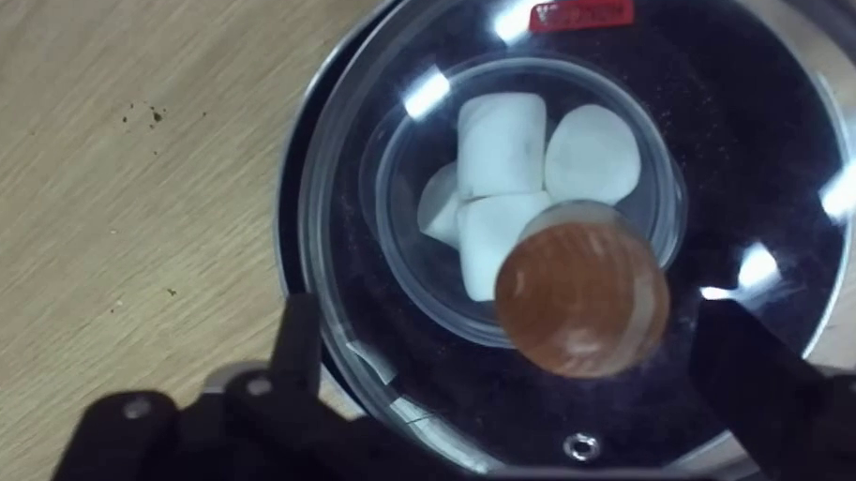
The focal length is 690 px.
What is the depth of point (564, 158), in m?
0.199
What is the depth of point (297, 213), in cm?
20.7
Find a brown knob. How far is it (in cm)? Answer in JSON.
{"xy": [610, 328], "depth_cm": 15.2}
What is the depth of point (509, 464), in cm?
22.1
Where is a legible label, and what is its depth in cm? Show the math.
Position in the image: (593, 11)
Edges: (530, 18), (633, 9)
Apparent size = √((633 − 530)² + (18 − 9)²) = 103 px
Physical size ≈ 2.6 cm
Distance = focal length × physical size ÷ apparent size = 690 × 2.6 ÷ 103 = 17.4 cm
